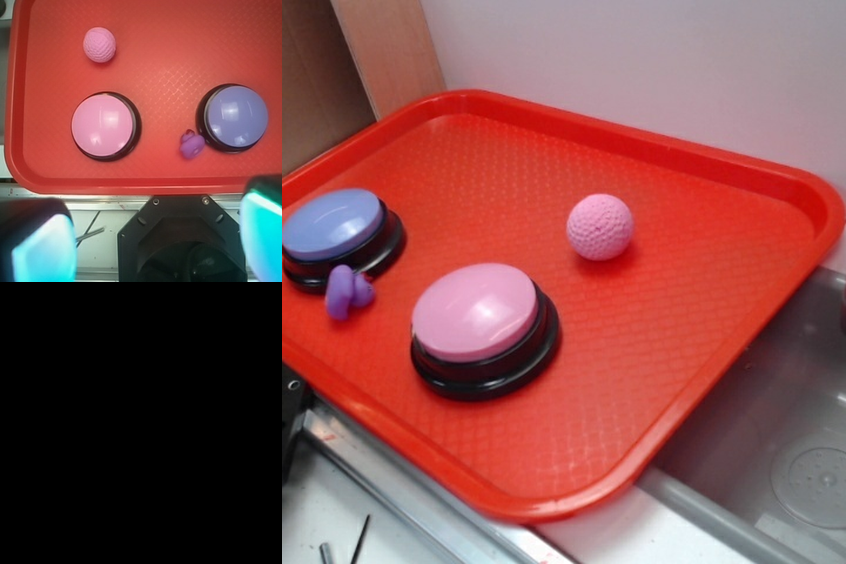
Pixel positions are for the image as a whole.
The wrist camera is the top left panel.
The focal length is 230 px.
Q: Would the purple button at x=235, y=113 make it through a 43 millimetres-wide passage?
A: no
Q: will need to grip the pink dimpled ball at x=100, y=44, how wide is it
Measure in mm.
A: Probably around 39 millimetres.
Q: Which one's nearer, the purple button at x=235, y=113 or the red tray at x=158, y=8?
A: The purple button.
Q: Give the 3D distance separating the pink dimpled ball at x=100, y=44 and the pink dome button at x=103, y=124. Measure in mm.
A: It comes to 97 millimetres.
